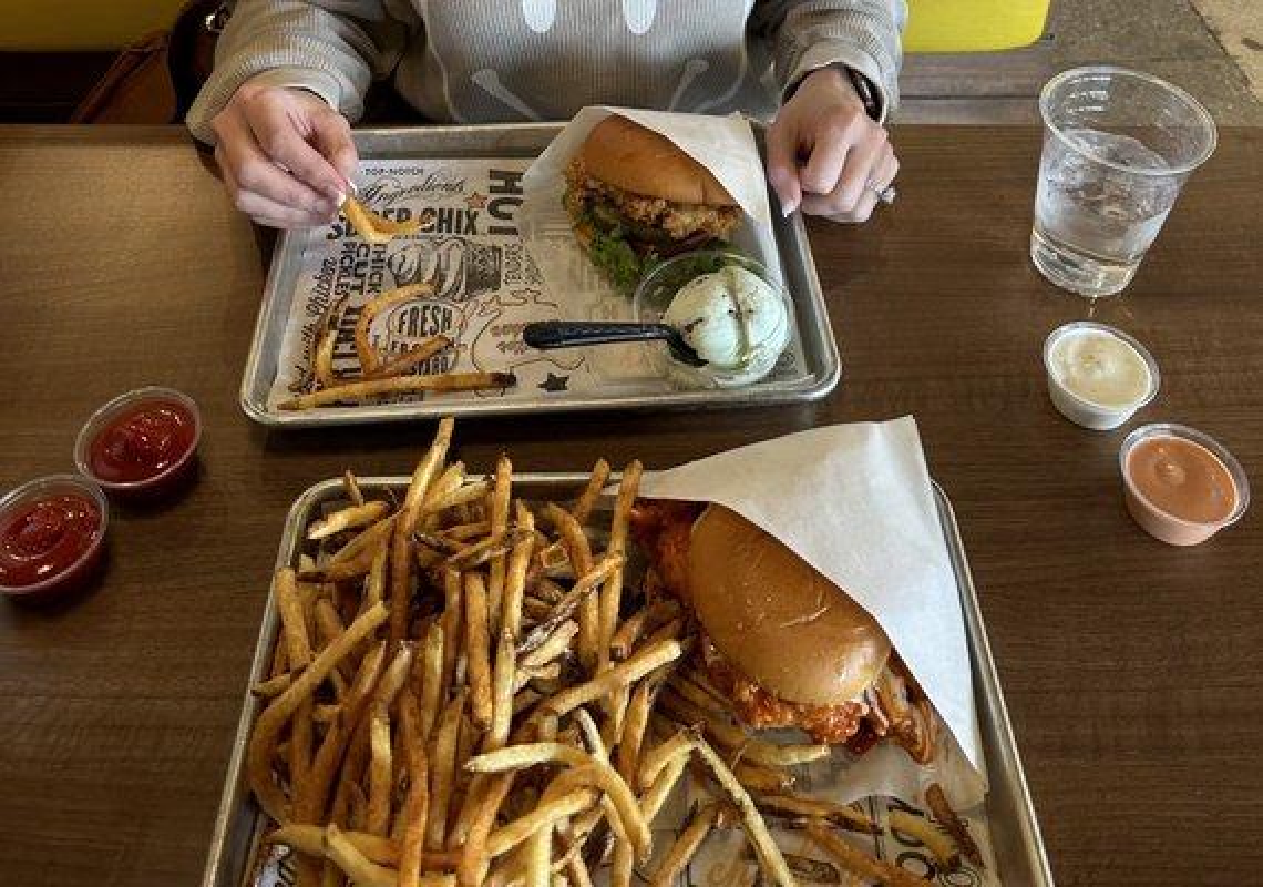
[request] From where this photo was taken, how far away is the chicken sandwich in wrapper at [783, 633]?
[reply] 63.6 cm.
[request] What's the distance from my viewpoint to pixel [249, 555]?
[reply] 71.7 cm.
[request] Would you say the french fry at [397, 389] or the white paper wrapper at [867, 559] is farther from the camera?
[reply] The french fry.
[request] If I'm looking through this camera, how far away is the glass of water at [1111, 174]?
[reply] 79.4 cm.
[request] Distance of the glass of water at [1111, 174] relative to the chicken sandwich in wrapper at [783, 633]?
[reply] 32.6 cm.
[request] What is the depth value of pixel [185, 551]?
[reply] 71.9 cm.
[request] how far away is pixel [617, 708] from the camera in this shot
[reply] 62.8 cm.
